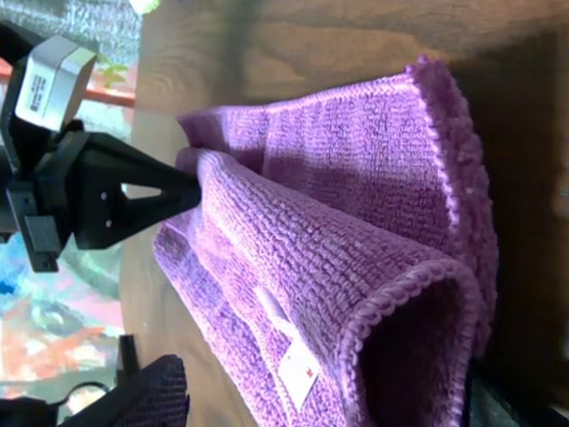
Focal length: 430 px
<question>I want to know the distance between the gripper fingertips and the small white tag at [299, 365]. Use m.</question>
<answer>0.034 m</answer>
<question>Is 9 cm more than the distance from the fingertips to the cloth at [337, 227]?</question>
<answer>yes</answer>
